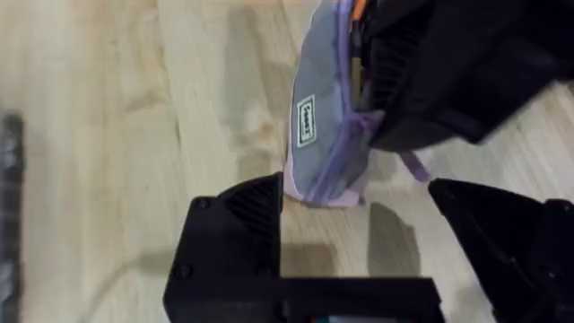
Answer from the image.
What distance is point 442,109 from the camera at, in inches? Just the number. 5.2
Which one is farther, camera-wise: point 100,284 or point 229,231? point 100,284
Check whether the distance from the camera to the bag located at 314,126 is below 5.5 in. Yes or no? No
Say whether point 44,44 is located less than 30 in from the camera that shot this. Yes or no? Yes
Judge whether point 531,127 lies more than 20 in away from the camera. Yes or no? No
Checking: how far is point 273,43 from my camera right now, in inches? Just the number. 14.2
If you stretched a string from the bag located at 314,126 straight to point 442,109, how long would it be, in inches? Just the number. 5.0
